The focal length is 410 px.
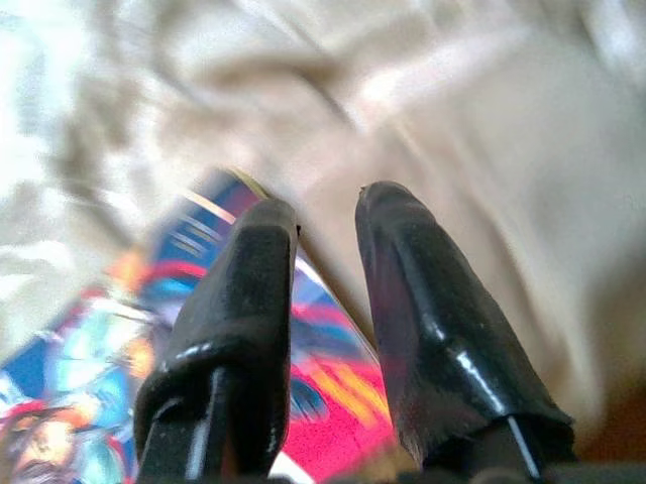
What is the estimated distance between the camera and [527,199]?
0.589 ft

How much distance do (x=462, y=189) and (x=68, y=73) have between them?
271 mm

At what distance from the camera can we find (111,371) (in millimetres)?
207

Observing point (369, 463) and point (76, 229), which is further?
point (76, 229)

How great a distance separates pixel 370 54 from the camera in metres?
0.216

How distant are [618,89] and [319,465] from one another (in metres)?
0.204

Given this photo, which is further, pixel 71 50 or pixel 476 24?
pixel 71 50

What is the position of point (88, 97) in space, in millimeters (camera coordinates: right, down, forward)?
(-153, -93, 264)

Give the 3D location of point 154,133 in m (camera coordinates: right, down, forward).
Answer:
(-0.101, -0.063, 0.244)

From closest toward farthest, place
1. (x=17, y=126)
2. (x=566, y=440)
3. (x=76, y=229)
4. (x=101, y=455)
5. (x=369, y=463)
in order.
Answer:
(x=566, y=440), (x=369, y=463), (x=101, y=455), (x=76, y=229), (x=17, y=126)

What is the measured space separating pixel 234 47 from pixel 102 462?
236mm

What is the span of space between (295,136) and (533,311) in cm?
14.4

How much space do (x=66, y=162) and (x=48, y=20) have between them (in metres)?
0.127

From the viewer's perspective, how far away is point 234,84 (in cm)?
23.5

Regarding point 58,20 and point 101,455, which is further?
point 58,20

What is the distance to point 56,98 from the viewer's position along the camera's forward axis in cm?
27.2

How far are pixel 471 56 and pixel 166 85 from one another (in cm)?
18.0

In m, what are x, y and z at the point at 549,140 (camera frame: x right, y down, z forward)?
(0.104, -0.044, 0.179)

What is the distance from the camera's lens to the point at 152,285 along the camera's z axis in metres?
0.214

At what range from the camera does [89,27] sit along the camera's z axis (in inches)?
11.08

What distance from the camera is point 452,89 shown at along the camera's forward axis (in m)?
0.198

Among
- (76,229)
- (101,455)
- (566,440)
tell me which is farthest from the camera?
(76,229)

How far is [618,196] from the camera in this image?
0.168 metres
